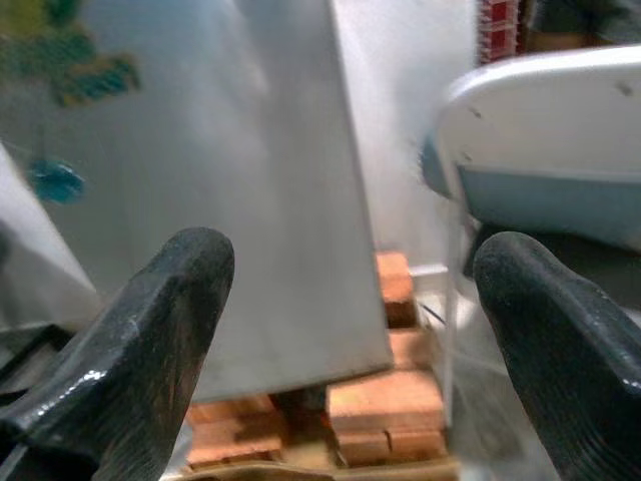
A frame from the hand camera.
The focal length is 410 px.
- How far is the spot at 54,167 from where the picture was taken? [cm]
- 50.5 cm or so.
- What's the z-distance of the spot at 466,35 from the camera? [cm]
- About 78.7 cm.
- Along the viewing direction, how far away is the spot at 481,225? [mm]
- Around 694 mm.
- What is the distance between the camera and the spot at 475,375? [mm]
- Approximately 897 mm.
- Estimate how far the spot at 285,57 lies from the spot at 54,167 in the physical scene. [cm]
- They're about 32.1 cm apart.
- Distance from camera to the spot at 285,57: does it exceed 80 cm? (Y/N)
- N
